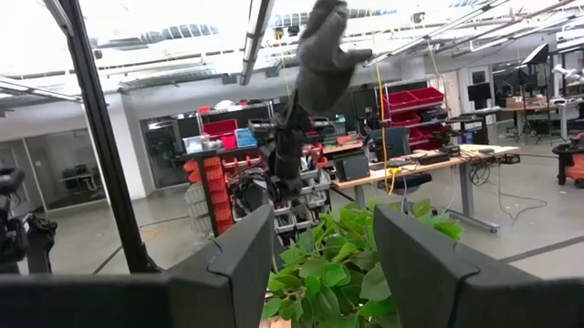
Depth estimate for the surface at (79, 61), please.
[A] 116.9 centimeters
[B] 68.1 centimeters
B
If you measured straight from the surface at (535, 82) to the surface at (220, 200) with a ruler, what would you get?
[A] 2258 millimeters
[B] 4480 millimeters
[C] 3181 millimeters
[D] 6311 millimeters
D
